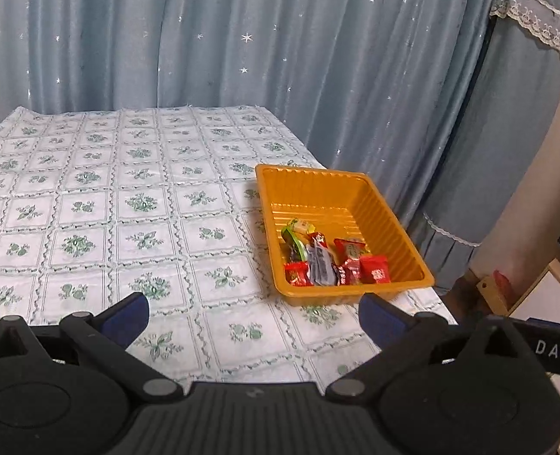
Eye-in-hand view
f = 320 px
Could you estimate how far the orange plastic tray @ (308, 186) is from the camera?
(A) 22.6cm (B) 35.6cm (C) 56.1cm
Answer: (C)
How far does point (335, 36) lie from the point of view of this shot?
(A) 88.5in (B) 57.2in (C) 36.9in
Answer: (C)
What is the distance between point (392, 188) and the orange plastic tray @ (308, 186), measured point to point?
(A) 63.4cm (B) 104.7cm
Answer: (B)
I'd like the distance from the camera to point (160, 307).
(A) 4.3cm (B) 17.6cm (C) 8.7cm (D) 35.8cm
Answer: (D)
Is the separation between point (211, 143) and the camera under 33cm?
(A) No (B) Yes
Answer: (A)
